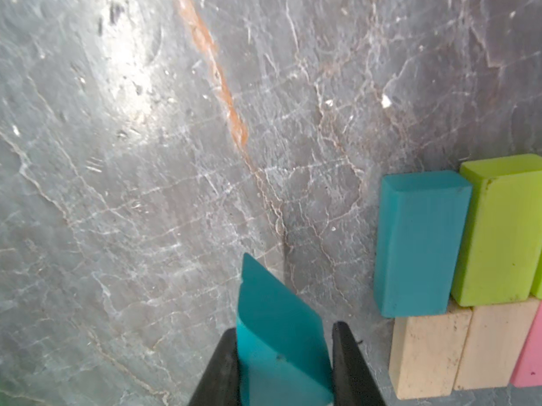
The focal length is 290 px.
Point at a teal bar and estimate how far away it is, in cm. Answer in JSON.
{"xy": [425, 200], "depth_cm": 10.8}
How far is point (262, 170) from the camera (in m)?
0.118
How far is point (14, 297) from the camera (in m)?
0.142
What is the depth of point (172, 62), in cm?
10.1
